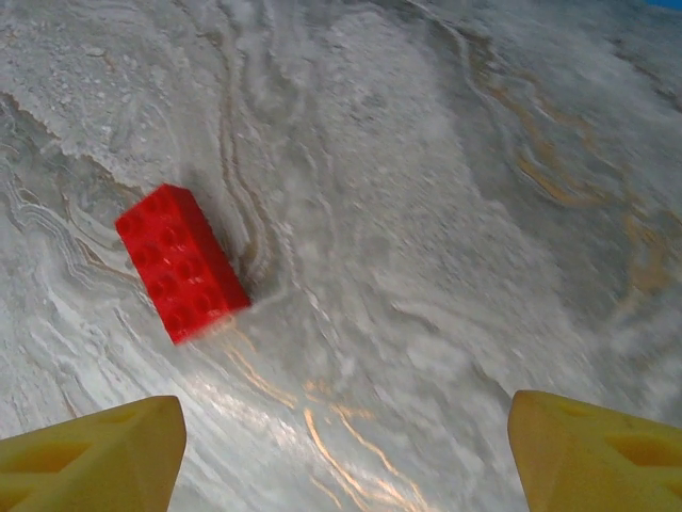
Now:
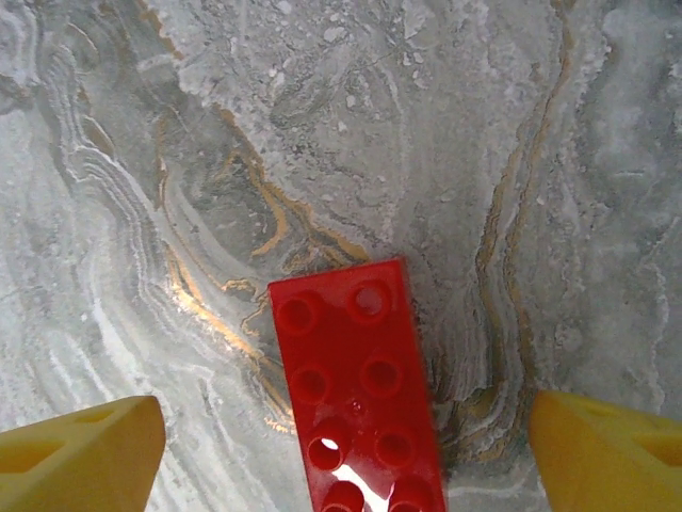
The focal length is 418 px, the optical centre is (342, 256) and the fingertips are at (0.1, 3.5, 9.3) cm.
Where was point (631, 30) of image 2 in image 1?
[249, 44]
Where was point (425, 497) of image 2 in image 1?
[214, 297]
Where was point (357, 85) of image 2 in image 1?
[144, 117]
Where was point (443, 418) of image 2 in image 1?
[237, 269]
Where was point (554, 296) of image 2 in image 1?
[263, 178]
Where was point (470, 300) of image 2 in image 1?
[227, 198]
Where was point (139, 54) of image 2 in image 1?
[39, 146]
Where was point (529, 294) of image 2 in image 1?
[251, 182]
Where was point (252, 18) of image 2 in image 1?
[87, 106]
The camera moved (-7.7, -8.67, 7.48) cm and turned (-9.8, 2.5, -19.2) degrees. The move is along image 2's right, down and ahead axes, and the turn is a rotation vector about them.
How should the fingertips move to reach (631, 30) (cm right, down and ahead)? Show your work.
Same point in image 1: (249, 44)
Lens distortion: small
Corrected for the turn = (249, 44) rotated by (9.8, -2.5, 19.2) degrees = (315, -82)
Parallax in x = 315 - 631 = -316 px
Pixels from centre = 315 - 342 = -27 px
Depth = (focal length × move right - pixels from centre × move ahead) / parallax = (418 × (-7.7) - (-27) × 7.48) / (-316) = (-3218.6 - (-201.96)) / (-316) = -3016.64 / (-316) = 9.5 cm
Right of the camera = (x - centre x) × depth / focal length = (631 - 342) × 9.5 / 418 = 6.6 cm
Down from the camera = (y - centre y) × depth / focal length = (30 - 256) × 9.5 / 418 = -5.1 cm
Offset = (right, down, depth) - fingertips = (6.6, -5.1, 9.5) - (0.1, 3.5, 9.3) = (6.5, -8.6, 0.2) cm
If I closed now, would that point be between the fingertips? no
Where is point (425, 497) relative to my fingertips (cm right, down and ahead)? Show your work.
Same point in image 1: (214, 297)
Lens distortion: small
Corrected for the turn = (214, 297) rotated by (9.8, -2.5, 19.2) degrees = (199, 178)
Parallax in y = 178 - 497 = -319 px
Pixels from centre = 178 - 256 = -78 px
Depth = (focal length × move down - pixels from centre × move ahead) / parallax = (418 × (-8.67) - (-78) × 7.48) / (-319) = (-3624.06 - (-583.44)) / (-319) = -3040.62 / (-319) = 9.5 cm
Right of the camera = (x - centre x) × depth / focal length = (425 - 342) × 9.5 / 418 = 1.9 cm
Down from the camera = (y - centre y) × depth / focal length = (497 - 256) × 9.5 / 418 = 5.5 cm
Offset = (right, down, depth) - fingertips = (1.9, 5.5, 9.5) - (0.1, 3.5, 9.3) = (1.8, 2.0, 0.2) cm
If I closed now, would that point be between the fingertips? no
